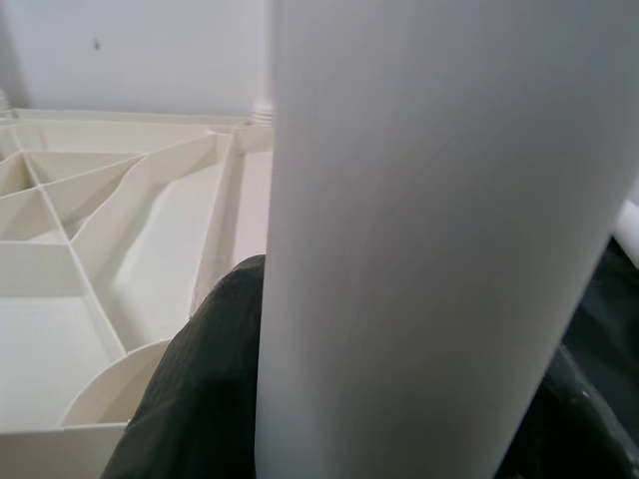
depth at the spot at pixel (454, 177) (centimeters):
5
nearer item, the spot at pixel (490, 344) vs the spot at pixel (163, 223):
spot at pixel (490, 344)
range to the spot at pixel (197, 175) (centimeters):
41
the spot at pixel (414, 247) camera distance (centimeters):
6
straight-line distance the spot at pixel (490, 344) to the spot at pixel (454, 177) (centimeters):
3
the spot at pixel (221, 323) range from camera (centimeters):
6
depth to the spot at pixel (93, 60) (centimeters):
47
